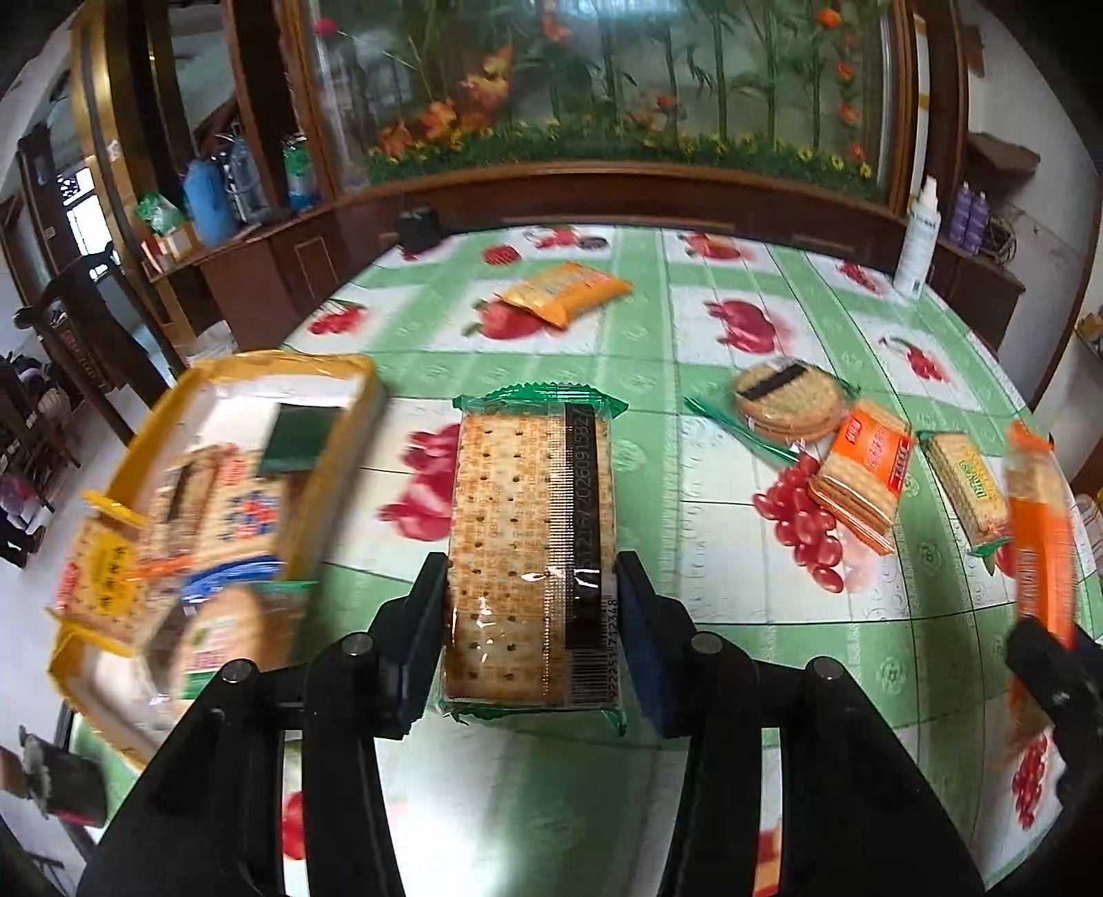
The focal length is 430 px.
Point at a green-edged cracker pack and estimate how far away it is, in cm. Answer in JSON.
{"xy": [532, 544], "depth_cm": 11.1}
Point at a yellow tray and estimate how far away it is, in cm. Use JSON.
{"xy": [227, 385], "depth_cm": 29.3}
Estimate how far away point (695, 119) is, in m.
0.837
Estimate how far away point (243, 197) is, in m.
1.075
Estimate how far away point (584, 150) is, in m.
0.963
